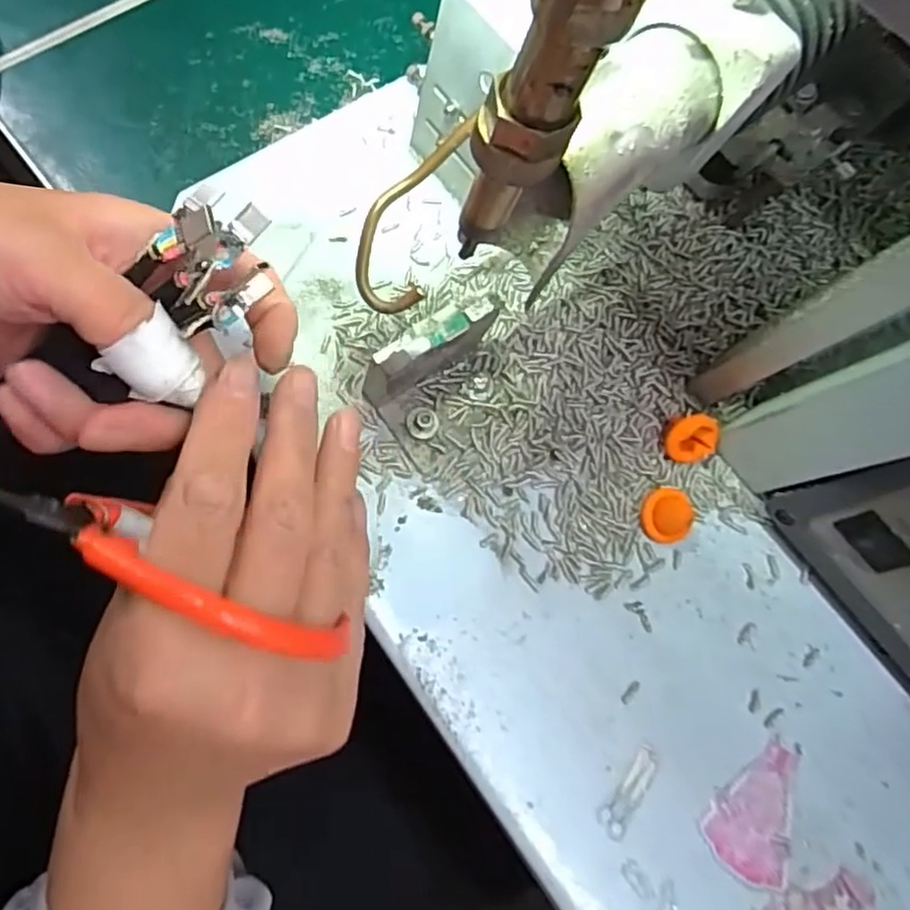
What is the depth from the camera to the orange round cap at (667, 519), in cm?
24.8
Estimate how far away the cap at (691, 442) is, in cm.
25.7
